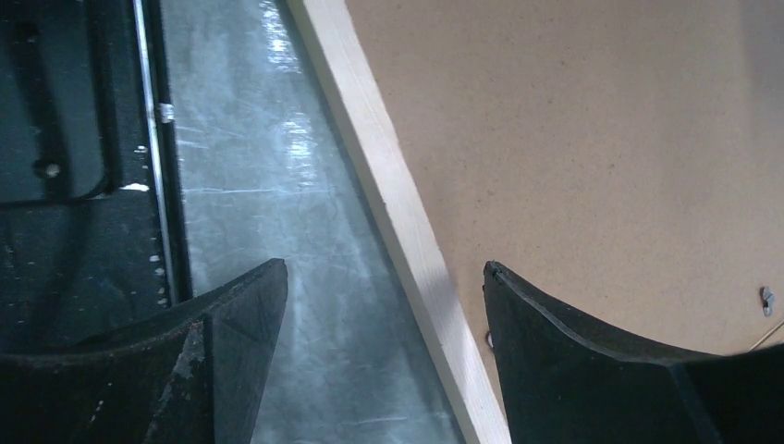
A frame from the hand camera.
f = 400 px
Q: From the fingertips, how far forward (along the gripper axis) is the wood strip seen at (390, 213)? No need to be exact. Write numbers in words.
A: two centimetres
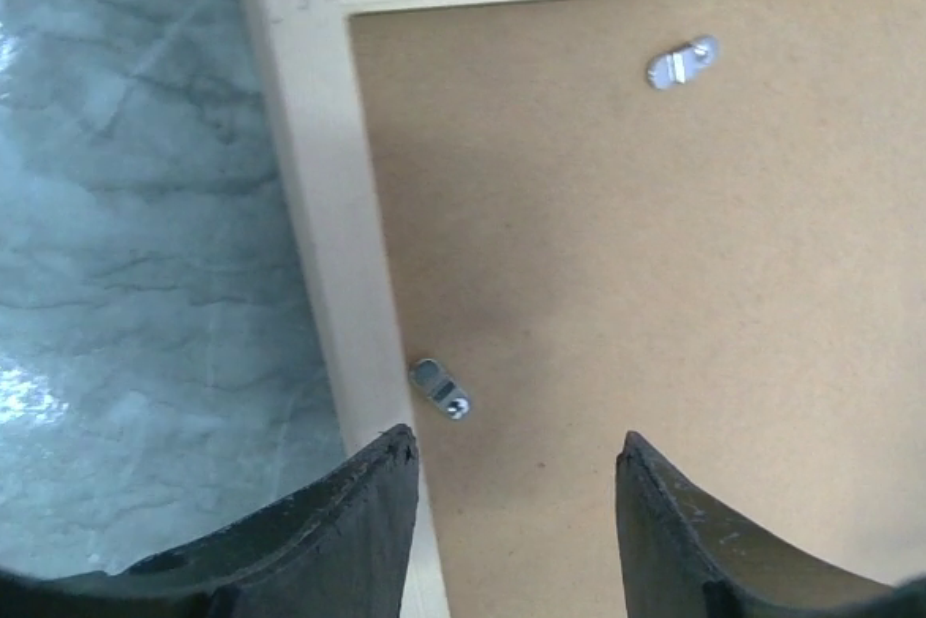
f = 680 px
Q: From the fingertips, how far forward (along the gripper axis) is the small metal clip seen at (673, 65)? No need to be exact. Write numbers in words.
A: nine centimetres
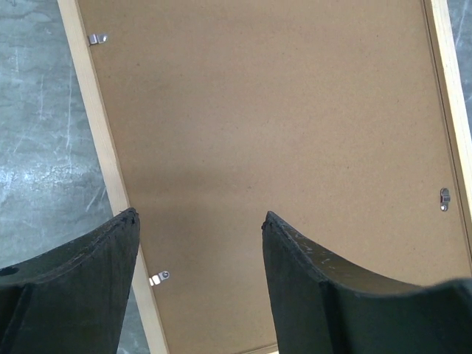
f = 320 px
Q: From the fingertips, how far forward (along the gripper axis) is the small metal clip seen at (445, 198)? No need to be exact. Write numbers in words.
A: fourteen centimetres
